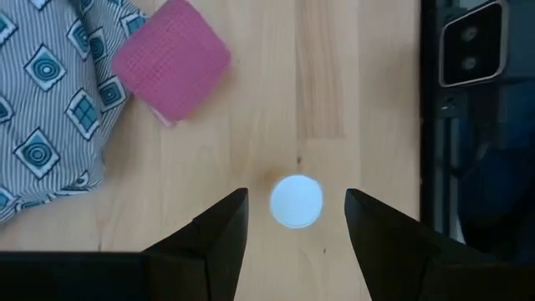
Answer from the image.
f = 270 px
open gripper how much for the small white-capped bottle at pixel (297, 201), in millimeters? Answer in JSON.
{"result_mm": 26}

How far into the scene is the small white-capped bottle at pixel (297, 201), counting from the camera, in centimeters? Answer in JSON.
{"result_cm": 13}

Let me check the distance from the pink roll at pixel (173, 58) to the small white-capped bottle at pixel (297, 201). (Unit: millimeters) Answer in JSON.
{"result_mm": 96}

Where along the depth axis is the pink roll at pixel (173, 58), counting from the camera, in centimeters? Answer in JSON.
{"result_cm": 14}

